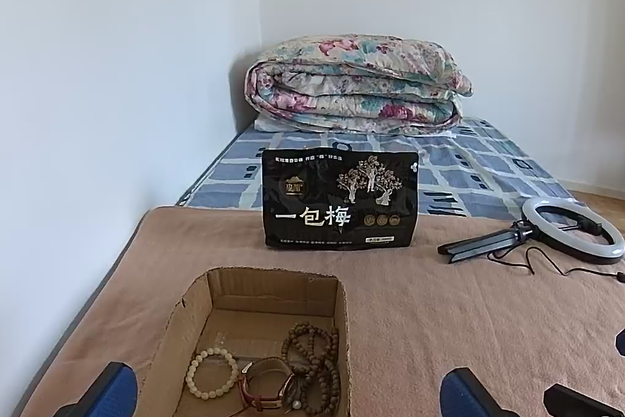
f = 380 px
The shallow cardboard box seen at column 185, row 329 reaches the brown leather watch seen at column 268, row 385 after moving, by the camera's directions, 3.6 inches to the right, 2.1 inches down and 1.1 inches back.
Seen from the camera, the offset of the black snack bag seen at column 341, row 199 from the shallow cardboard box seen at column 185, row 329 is 7.5 inches to the right, 6.5 inches up and 6.0 inches forward.
